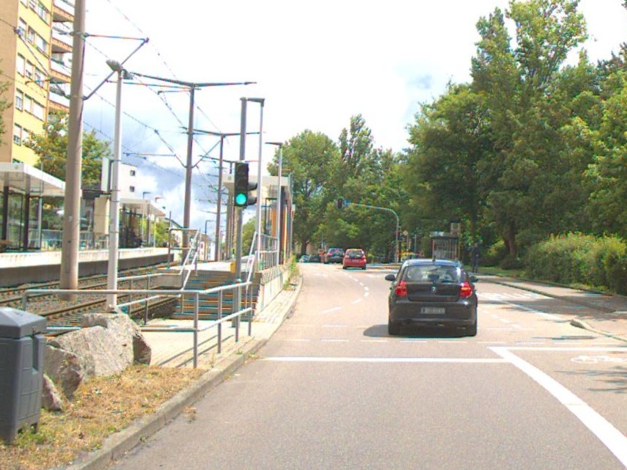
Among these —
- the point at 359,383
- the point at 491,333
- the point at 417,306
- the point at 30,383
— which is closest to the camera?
the point at 30,383

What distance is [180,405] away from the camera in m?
11.3

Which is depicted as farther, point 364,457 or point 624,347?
point 624,347

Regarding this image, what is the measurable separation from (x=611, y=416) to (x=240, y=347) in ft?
26.1

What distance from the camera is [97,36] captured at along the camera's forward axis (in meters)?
34.6

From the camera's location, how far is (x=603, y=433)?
33.0 ft

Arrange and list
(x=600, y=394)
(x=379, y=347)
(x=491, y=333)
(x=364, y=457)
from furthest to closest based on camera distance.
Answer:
(x=491, y=333)
(x=379, y=347)
(x=600, y=394)
(x=364, y=457)

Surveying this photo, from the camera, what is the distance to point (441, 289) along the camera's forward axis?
2143 cm

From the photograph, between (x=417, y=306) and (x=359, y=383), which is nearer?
(x=359, y=383)

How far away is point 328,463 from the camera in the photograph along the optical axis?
8.75 meters

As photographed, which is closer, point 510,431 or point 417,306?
point 510,431

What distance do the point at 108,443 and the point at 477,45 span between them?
72428 millimetres

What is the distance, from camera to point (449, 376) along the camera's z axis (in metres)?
14.9

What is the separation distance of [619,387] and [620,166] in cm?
2107

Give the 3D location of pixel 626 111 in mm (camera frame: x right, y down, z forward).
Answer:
(9370, -3567, 34840)

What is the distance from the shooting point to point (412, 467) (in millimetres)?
8668

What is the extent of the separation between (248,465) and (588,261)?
144 ft

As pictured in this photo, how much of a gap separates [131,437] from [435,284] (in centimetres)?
1266

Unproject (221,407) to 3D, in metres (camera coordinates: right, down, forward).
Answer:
(-0.91, 1.63, 11.95)

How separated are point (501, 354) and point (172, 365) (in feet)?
18.5

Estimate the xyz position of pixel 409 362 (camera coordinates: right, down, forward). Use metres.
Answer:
(1.37, 1.73, 16.79)

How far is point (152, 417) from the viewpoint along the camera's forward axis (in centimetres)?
1037

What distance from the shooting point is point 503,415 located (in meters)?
11.2
